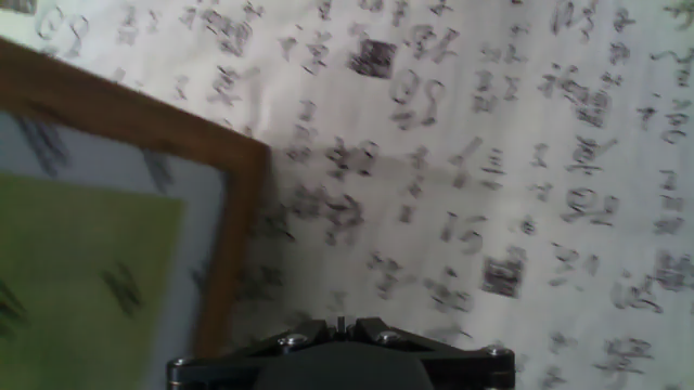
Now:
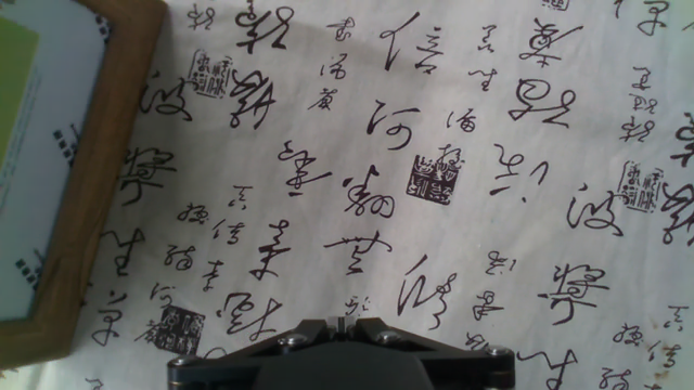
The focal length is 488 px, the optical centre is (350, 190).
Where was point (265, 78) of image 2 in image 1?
[354, 201]
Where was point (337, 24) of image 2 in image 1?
[413, 153]
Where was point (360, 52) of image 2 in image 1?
[433, 174]
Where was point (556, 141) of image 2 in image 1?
[602, 238]
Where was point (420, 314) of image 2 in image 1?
out of view
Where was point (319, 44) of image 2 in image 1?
[398, 170]
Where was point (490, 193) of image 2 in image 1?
[551, 285]
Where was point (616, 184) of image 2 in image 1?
[653, 270]
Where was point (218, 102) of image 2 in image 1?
[315, 223]
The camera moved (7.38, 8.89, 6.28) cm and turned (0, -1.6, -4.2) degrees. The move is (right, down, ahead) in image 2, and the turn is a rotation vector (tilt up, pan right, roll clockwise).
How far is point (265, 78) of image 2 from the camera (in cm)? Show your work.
Match in image 1: (354, 201)
Lens distortion: small
Corrected for the turn = (354, 201) rotated by (0, 1.6, 4.2) degrees = (367, 202)
Parallax in y = 202 - 78 = 124 px
Pixels from centre = 202 - 190 = 12 px
Depth = (focal length × move down - pixels from centre × move ahead) / parallax = (488 × 8.89 - 12 × 6.28) / 124 = (4338.32 - 75.36) / 124 = 4262.96 / 124 = 34.4 cm
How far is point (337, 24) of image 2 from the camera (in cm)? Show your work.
Match in image 1: (413, 153)
Lens distortion: small
Corrected for the turn = (413, 153) rotated by (0, 1.6, 4.2) degrees = (429, 158)
Parallax in y = 158 - 24 = 134 px
Pixels from centre = 158 - 190 = -32 px
Depth = (focal length × move down - pixels from centre × move ahead) / parallax = (488 × 8.89 - (-32) × 6.28) / 134 = (4338.32 - (-200.96)) / 134 = 4539.28 / 134 = 33.9 cm
